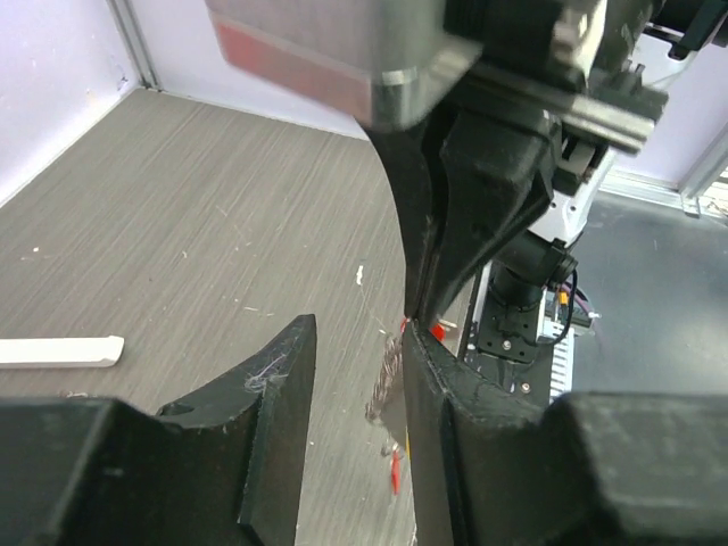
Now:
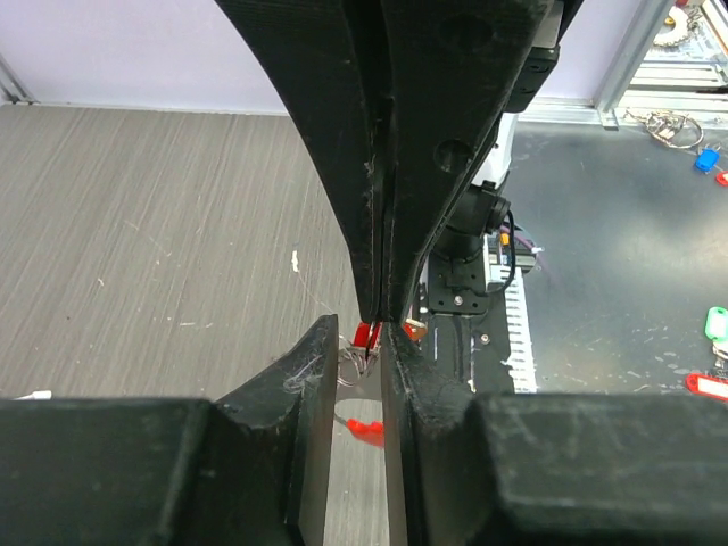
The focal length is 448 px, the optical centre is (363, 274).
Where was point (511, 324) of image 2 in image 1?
[554, 380]
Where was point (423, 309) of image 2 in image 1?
[471, 346]
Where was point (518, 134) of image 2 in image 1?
[596, 202]
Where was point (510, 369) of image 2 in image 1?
hidden
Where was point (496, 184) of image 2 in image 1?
[566, 243]
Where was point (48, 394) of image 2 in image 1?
[121, 340]
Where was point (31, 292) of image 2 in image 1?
[124, 250]
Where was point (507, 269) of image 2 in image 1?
[560, 327]
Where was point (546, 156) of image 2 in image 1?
[620, 229]
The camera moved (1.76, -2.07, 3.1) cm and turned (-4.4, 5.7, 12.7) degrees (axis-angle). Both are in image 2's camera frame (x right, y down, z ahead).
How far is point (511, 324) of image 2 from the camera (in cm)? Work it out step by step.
Match in image 1: (554, 380)
Lens distortion: small
Corrected for the turn = (554, 380) rotated by (4.4, -5.7, -12.7) degrees = (516, 304)
Shift in y = 304 - 324 = -20 px
Pixels from centre = 304 - 274 = 30 px
Depth = (focal length * move down - pixels from centre * move ahead) / shift = (448 * (-2.07) - 30 * 3.1) / (-20) = (-927.36 - 93) / (-20) = -1020.36 / (-20) = 51.0 cm
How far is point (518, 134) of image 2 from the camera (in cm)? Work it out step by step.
Match in image 1: (596, 202)
Lens distortion: small
Corrected for the turn = (596, 202) rotated by (4.4, -5.7, -12.7) degrees = (522, 127)
Shift in y = 127 - 134 = -7 px, too small to triangulate
Depth ~ 68.8 cm
